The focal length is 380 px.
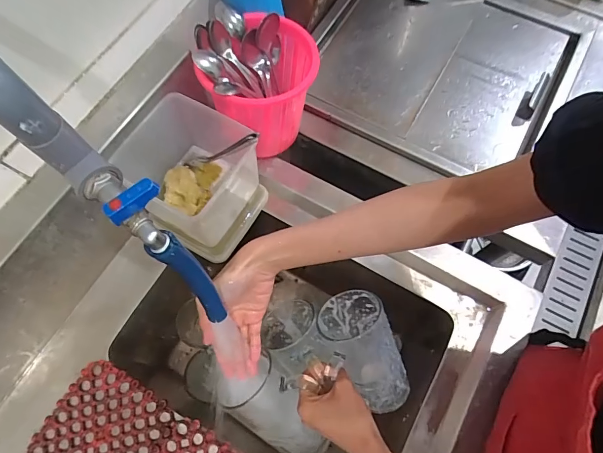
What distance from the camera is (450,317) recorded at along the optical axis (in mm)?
540

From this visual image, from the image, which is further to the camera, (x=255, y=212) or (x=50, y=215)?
(x=255, y=212)

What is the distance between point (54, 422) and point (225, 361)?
250mm

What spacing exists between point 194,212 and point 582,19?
2.533 ft

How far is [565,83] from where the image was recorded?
68.0 cm

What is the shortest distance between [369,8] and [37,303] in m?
0.74

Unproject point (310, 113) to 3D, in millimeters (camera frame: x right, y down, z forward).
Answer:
(15, -188, 644)

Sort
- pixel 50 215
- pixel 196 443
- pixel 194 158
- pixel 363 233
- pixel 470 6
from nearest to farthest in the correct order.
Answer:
pixel 363 233, pixel 50 215, pixel 196 443, pixel 194 158, pixel 470 6

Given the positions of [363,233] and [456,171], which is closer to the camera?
[363,233]

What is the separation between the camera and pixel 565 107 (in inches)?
11.10

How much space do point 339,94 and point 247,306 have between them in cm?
40.4

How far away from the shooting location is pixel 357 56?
68.9 cm

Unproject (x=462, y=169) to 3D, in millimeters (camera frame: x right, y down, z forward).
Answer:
(250, -88, 595)

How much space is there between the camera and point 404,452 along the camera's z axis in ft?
1.50

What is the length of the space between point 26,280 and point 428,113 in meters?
0.62

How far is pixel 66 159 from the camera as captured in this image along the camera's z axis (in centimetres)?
25.0

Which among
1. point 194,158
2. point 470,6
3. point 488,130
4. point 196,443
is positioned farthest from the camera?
point 470,6

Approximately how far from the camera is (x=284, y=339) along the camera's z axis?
55.4 centimetres

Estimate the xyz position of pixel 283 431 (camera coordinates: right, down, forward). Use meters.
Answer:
(-0.022, 0.259, 0.462)

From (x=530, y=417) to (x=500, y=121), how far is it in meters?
0.46

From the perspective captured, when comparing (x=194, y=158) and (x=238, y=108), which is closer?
(x=238, y=108)

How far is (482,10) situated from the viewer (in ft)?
2.41

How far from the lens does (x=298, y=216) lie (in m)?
0.58
